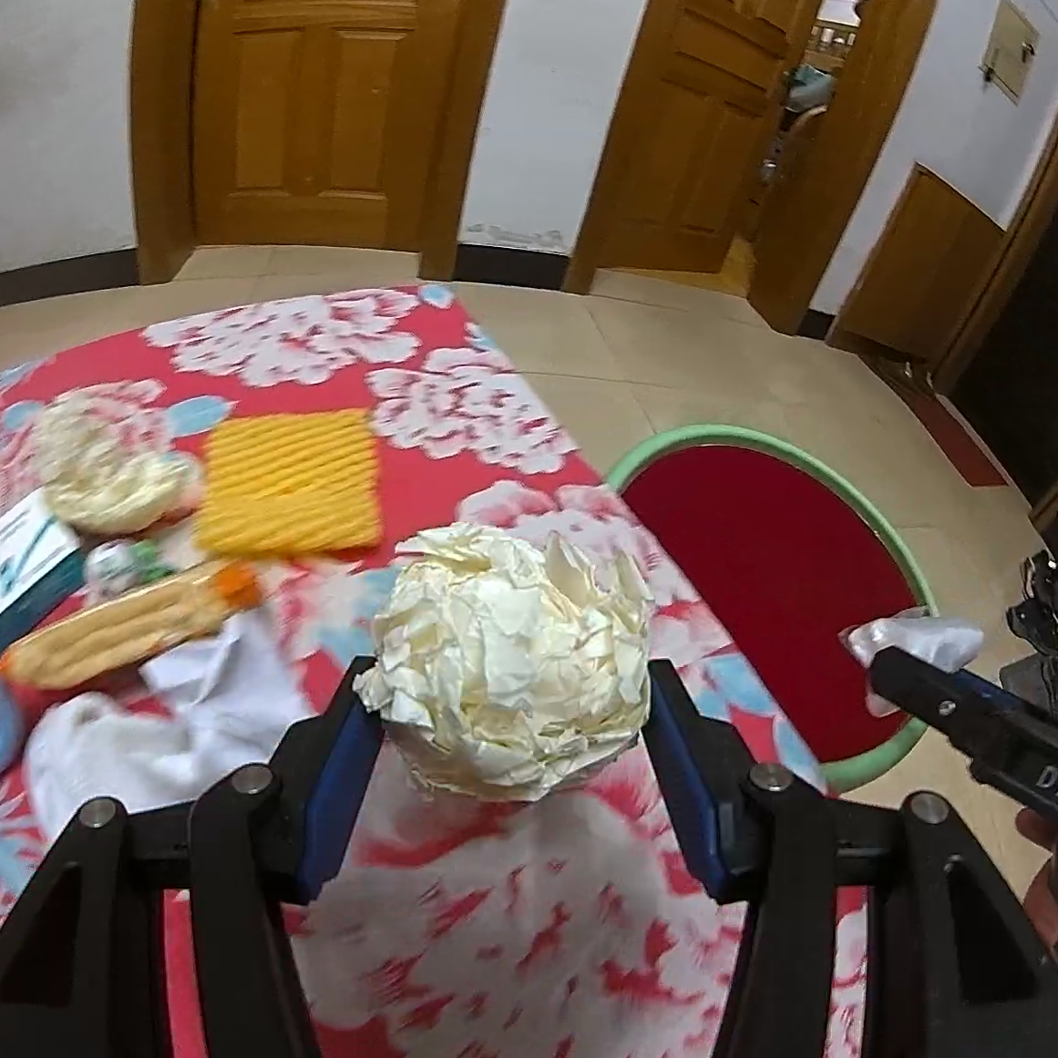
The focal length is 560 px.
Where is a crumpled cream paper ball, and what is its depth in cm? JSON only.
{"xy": [513, 653], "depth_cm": 9.3}
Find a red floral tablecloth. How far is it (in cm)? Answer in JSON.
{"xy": [436, 927], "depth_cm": 13.8}
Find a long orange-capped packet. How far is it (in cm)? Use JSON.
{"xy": [135, 626], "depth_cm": 14.3}
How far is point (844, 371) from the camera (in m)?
1.875
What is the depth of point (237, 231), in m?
1.516
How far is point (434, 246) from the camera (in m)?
1.500
